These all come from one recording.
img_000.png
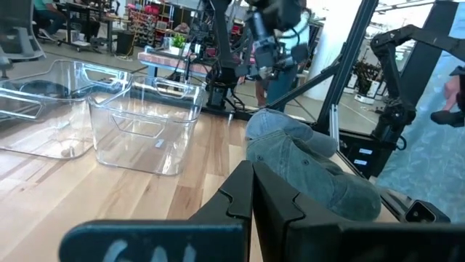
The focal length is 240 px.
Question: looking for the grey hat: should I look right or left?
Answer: right

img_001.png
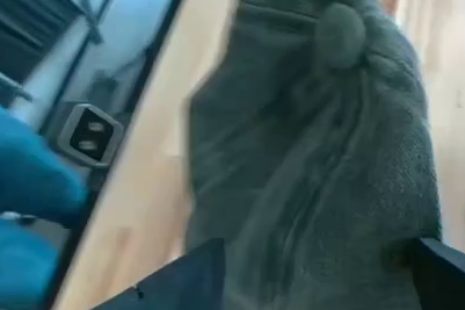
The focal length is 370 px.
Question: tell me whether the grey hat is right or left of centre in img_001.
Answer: right

